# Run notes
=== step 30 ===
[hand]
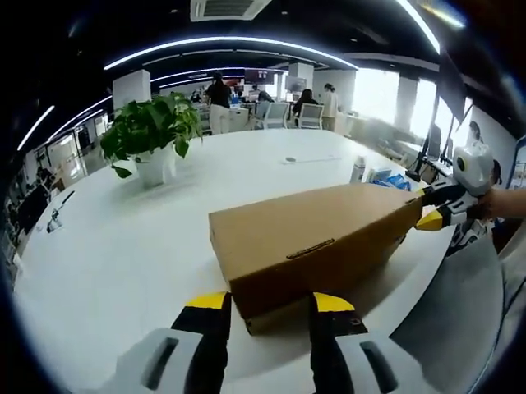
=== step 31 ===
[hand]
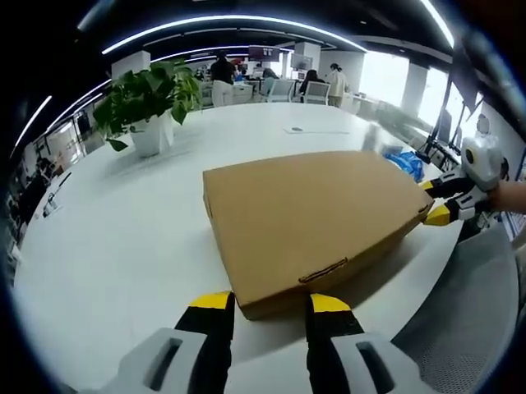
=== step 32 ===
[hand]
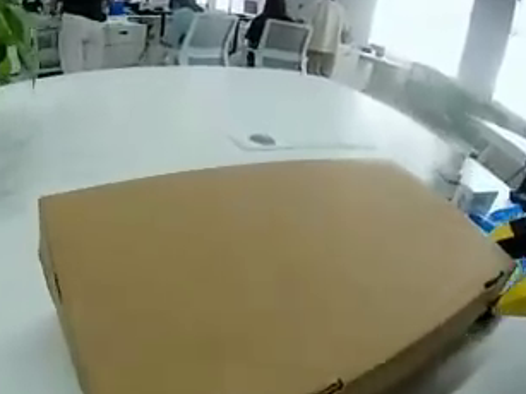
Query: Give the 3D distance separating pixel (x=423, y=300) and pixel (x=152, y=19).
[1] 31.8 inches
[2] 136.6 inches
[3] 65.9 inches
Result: [2]
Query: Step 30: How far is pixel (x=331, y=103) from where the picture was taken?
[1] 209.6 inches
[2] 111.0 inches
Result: [2]
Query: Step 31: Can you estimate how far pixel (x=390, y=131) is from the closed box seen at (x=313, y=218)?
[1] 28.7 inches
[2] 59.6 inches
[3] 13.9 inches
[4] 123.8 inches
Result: [4]
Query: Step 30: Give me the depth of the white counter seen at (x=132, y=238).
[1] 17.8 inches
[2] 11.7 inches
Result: [2]
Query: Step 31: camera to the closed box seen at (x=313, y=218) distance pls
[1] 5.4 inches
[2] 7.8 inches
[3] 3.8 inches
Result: [1]
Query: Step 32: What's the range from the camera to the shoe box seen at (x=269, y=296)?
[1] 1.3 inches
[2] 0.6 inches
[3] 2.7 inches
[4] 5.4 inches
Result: [4]
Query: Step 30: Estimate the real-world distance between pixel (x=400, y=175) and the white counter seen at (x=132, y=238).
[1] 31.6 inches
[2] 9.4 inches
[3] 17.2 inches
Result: [1]
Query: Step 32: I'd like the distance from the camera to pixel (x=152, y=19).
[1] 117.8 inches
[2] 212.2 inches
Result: [1]
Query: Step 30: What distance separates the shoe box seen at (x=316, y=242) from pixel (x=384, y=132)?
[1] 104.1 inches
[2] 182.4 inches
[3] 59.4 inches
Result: [2]
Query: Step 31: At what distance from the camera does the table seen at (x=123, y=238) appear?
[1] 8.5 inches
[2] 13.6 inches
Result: [1]
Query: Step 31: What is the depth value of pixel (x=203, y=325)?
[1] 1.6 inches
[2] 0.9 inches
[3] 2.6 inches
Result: [3]
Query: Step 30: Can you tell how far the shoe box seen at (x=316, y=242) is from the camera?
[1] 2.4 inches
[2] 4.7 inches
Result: [2]
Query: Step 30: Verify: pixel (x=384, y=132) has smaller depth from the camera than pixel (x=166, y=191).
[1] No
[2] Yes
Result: [1]
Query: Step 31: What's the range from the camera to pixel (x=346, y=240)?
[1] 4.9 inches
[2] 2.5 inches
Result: [1]
